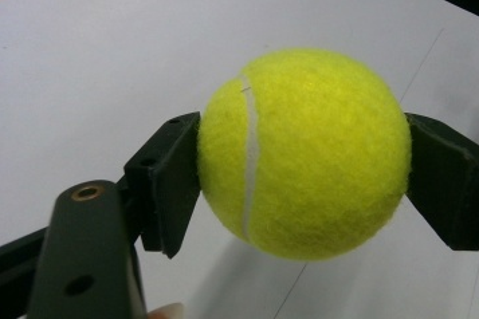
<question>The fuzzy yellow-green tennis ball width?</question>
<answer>0.067 m</answer>
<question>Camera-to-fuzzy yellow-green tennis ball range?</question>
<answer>0.078 m</answer>
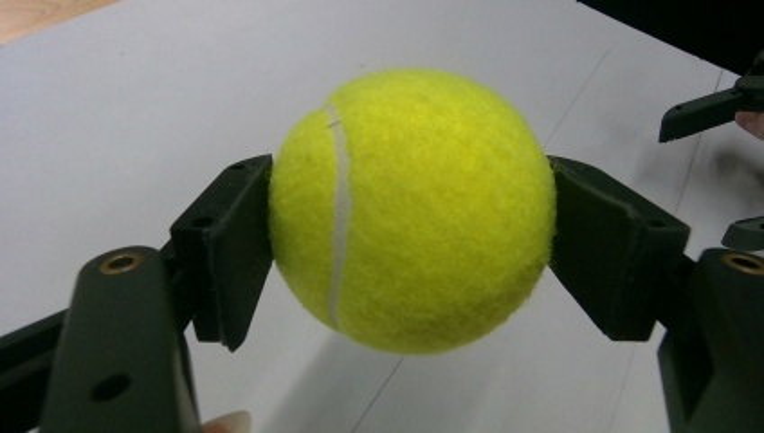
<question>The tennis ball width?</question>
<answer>0.067 m</answer>
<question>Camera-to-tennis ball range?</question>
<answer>0.077 m</answer>
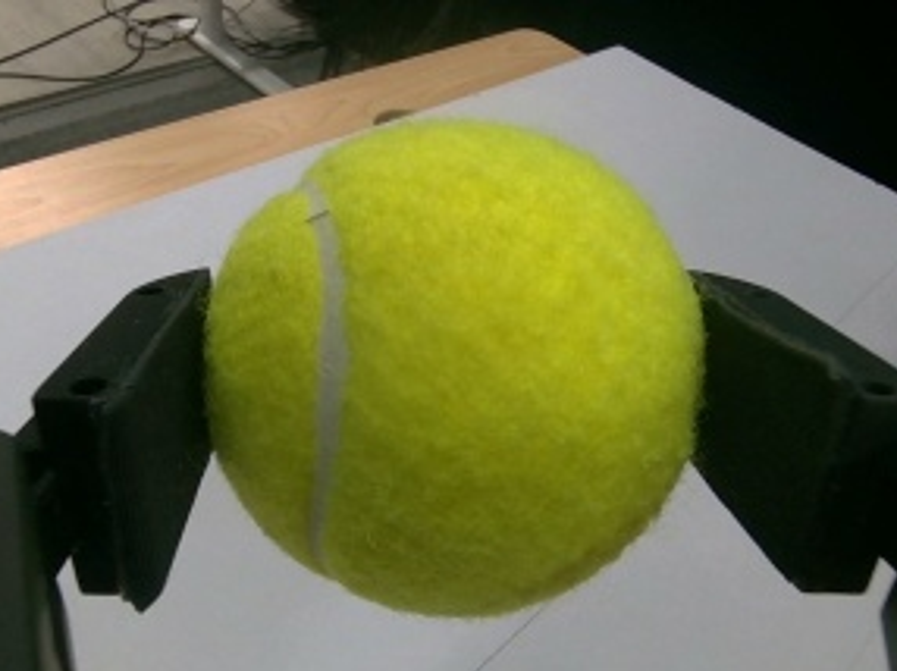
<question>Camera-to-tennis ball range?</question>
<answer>0.077 m</answer>
